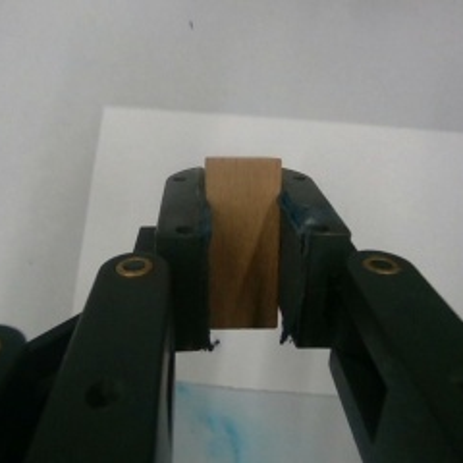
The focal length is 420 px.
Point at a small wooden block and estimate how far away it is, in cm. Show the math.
Position in the image: (244, 178)
Endpoints: (243, 159), (243, 326)
Apparent size = 326 - 159 = 167 px
Physical size ≈ 4.0 cm
Depth = focal length * physical size / apparent size = 420 * 4.0 / 167 = 10.1 cm
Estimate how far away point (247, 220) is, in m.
0.095
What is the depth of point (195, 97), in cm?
17.1
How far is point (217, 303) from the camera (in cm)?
9.9
